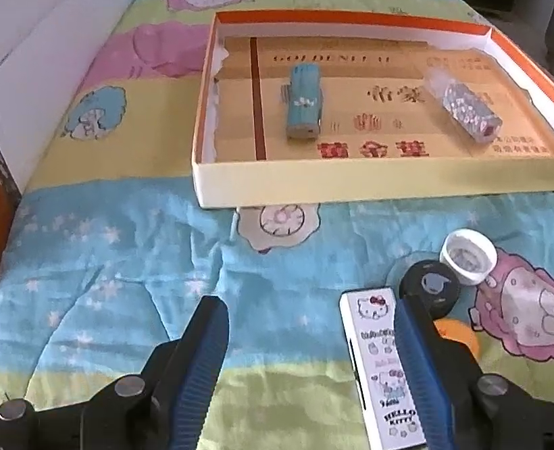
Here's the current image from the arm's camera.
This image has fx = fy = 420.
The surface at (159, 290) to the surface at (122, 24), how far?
14.6 inches
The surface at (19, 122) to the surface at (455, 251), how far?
11.2 inches
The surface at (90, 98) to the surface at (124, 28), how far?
6.3 inches
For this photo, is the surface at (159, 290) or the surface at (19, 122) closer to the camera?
The surface at (159, 290)
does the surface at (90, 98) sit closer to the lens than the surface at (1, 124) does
No
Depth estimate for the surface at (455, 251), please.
8.1 inches
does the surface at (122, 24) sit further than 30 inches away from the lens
No
